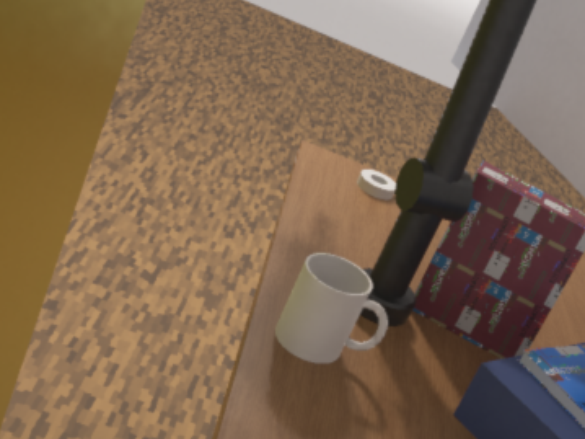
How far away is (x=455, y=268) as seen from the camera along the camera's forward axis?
50.00 inches

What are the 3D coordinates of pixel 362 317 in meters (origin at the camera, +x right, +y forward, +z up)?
(0.092, 1.247, -0.127)

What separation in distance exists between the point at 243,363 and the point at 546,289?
0.424 m

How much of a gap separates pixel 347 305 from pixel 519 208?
0.935 feet

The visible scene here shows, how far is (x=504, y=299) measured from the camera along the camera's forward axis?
1258mm

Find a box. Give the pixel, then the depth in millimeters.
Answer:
(502, 263), 1244 millimeters

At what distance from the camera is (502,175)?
1.248m

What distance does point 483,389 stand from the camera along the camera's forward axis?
3.583ft

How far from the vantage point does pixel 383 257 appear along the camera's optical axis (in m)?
1.237

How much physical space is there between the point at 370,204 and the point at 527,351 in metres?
0.511

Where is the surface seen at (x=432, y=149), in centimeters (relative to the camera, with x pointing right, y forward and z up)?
(17.4, 117.5, 8.7)

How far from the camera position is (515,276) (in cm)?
124.3

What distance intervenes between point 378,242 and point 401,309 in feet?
0.785

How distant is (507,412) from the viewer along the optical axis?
106.6 centimetres

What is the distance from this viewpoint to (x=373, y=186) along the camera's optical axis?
1.603 meters
